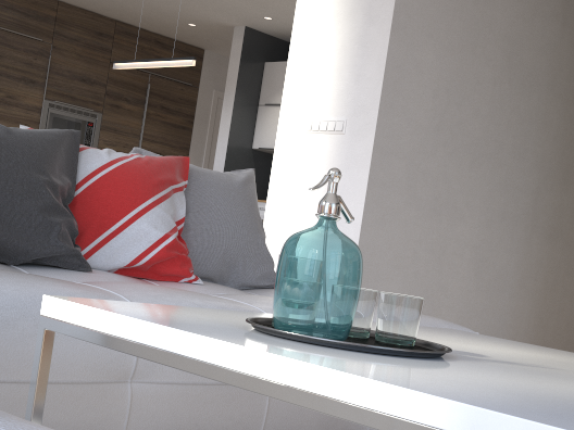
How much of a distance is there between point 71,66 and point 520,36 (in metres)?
4.80

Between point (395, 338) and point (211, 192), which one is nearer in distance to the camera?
point (395, 338)

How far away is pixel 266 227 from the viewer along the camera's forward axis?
5451 mm

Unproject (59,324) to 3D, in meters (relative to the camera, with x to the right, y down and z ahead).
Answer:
(-0.36, 0.17, 1.55)

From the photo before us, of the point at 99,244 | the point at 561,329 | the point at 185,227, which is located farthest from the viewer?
the point at 561,329

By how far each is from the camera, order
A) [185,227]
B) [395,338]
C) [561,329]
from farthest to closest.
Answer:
[561,329] > [185,227] > [395,338]

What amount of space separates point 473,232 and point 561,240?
982mm

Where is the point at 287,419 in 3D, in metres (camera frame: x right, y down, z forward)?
(0.00, 0.53, 2.50)

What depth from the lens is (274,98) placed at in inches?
345

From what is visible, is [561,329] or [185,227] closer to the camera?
[185,227]

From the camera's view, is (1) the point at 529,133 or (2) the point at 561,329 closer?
(1) the point at 529,133

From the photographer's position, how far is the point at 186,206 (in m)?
3.16

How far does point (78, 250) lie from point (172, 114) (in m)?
7.36

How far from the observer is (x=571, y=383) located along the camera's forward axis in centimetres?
134

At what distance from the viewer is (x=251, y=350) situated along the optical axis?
1.22 metres

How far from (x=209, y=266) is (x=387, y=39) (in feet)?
7.39

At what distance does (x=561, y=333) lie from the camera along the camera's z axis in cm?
633

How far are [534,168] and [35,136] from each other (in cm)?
386

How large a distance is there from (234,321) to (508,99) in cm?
443

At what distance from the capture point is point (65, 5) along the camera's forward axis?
909 centimetres

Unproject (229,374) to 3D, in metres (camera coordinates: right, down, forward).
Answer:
(-0.07, 0.20, 1.24)

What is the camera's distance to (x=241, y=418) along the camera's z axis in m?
2.39

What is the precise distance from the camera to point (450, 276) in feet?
17.9
